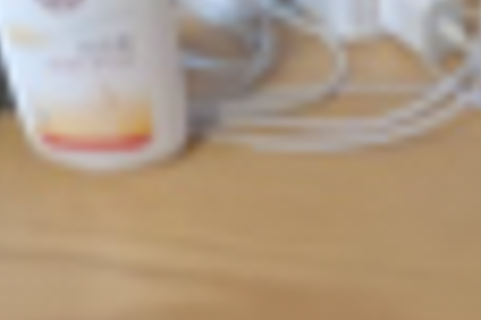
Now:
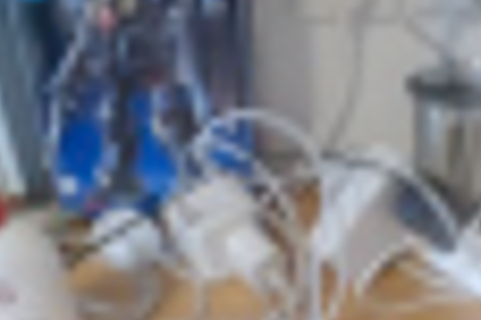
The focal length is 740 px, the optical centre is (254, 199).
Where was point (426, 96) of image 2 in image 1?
out of view
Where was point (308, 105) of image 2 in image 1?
out of view
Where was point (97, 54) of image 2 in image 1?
out of view
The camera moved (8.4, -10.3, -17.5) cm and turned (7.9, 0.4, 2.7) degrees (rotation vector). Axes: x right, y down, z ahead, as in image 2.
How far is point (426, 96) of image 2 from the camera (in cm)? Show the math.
Match in image 1: out of view, so can't triangulate
Estimated depth ≈ 57.1 cm
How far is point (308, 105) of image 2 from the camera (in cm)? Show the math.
Match in image 1: out of view, so can't triangulate
Estimated depth ≈ 66.1 cm
